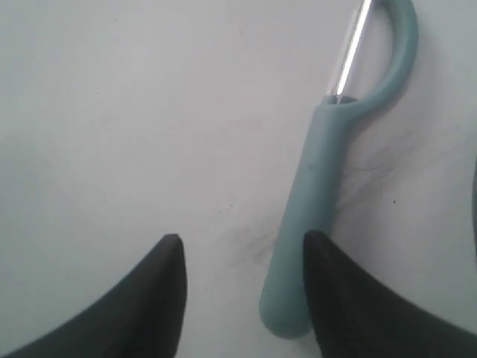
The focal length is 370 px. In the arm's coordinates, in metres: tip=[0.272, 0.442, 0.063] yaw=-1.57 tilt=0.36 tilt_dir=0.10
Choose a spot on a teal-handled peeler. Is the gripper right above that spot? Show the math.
Teal-handled peeler: at (314, 194)
Going straight down, the gripper lands at: (243, 236)
Error right in the picture ≈ 0.028 m
Error up in the picture ≈ 0.021 m
Picture right, in the arm's axes = (cos(yaw), sin(yaw)) = (cos(-1.57), sin(-1.57)) = (0.001, -1.000)
Picture up, in the arm's axes = (-sin(yaw), cos(yaw)) = (1.000, 0.001)
Move = error right × picture right + error up × picture up = 0.028 × (0.001, -1.000) + 0.021 × (1.000, 0.001) = (0.021, -0.028) m
New position = tip + move = (0.272, 0.442) + (0.021, -0.028) = (0.293, 0.414) m
Length of the move = √(0.021² + (-0.028)²) = 0.035 m
Lined up (within 0.02 m)? 0.035 ≥ 0.02, so no
